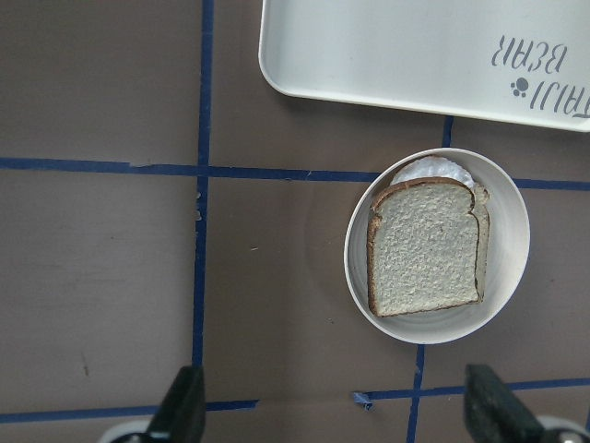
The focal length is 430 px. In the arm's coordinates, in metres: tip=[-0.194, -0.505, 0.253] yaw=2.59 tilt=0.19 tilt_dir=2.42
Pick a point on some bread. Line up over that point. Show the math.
Bread: at (429, 223)
Spot straight below the gripper: (260, 244)
Gap right in the picture: about 0.154 m
Gap up in the picture: about 0.019 m
Picture right, in the arm's axes = (cos(yaw), sin(yaw)) = (cos(2.59), sin(2.59)) = (-0.852, 0.524)
Picture up, in the arm's axes = (-sin(yaw), cos(yaw)) = (-0.524, -0.852)
Move = gap right * picture right + gap up * picture up = 0.154 * (-0.852, 0.524) + 0.019 * (-0.524, -0.852) = (-0.141, 0.065) m
Goal = tip + move = (-0.194, -0.505) + (-0.141, 0.065) = (-0.335, -0.440) m
Distance to move = sqrt((-0.141)^2 + 0.065^2) = 0.155 m
Lined up before the move (within 0.02 m)? 0.155 >= 0.02, so no
